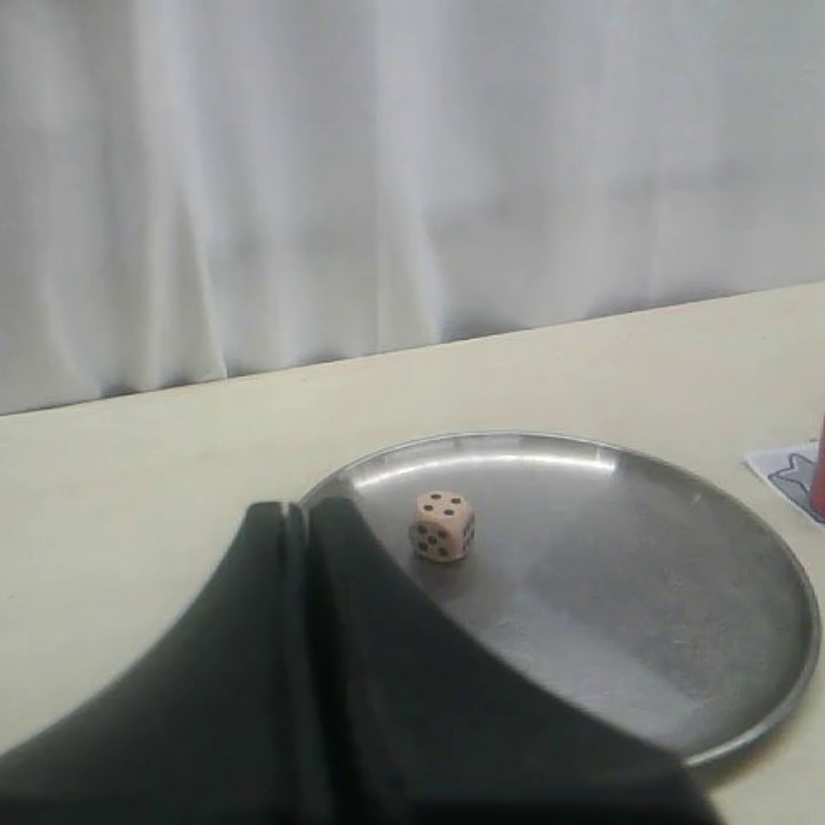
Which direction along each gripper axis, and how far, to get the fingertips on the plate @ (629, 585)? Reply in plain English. Shift 160 mm to the right, 171 mm down and 253 mm forward.
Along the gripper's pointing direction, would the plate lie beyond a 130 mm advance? Yes
